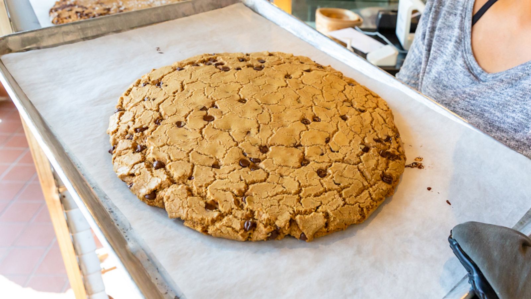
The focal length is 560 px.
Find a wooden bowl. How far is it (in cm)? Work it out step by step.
Position in the image: (336, 19)
Edge pixels: (315, 20), (362, 18)
Apparent span = √((362 − 315)² + (20 − 18)²) = 47 px
Actual span ≈ 12.2 cm
Distance from the camera = focal length × actual span / apparent span = 560 × 12.2 / 47 = 145.4 cm
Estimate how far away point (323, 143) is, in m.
0.84
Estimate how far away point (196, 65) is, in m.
0.93
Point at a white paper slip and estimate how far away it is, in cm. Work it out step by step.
Position in the image: (356, 39)
Edge pixels: (329, 32), (381, 47)
Apparent span = √((381 − 329)² + (47 − 32)²) = 54 px
Actual span ≈ 13.0 cm
Distance from the camera = focal length × actual span / apparent span = 560 × 13.0 / 54 = 134.8 cm
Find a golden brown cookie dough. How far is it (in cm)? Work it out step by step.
Position in the image: (256, 146)
Edge pixels: (107, 131), (405, 160)
Apparent span = √((405 − 107)² + (160 − 131)²) = 299 px
Actual span ≈ 44.0 cm
Distance from the camera = focal length × actual span / apparent span = 560 × 44.0 / 299 = 82.4 cm
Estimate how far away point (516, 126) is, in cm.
90.3
